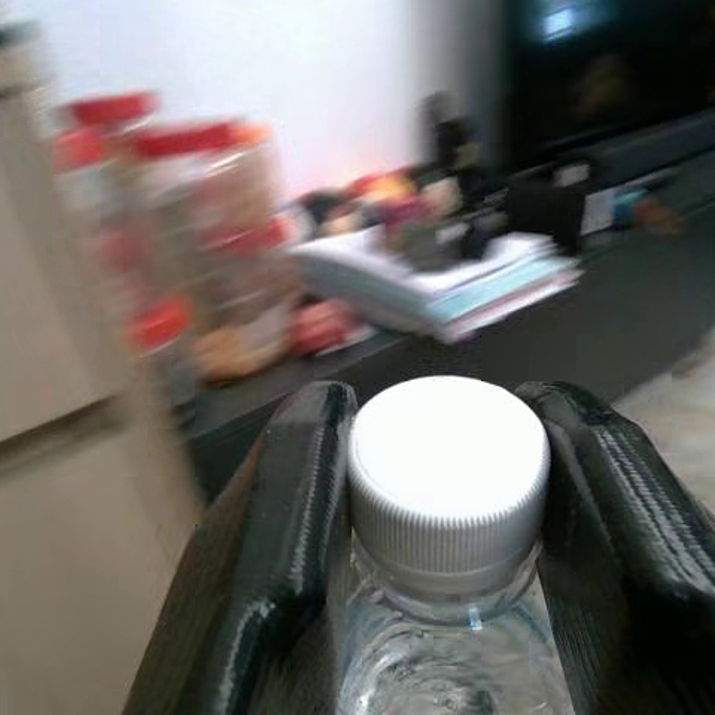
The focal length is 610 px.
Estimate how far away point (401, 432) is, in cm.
8.1
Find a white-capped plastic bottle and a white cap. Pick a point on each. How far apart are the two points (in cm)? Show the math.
White-capped plastic bottle: pixel (447, 617), depth ≈ 8.1 cm
White cap: pixel (450, 455), depth ≈ 7.8 cm
Offset in the image plane ≈ 2.2 cm
Depth offset = 8.1 − 7.8 = 0.3 cm
Distance = √(offset in the image plane² + depth offset²) = √(2.2² + 0.3²) = 2.2 cm
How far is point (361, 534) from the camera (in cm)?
7.9
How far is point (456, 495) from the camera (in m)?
0.073
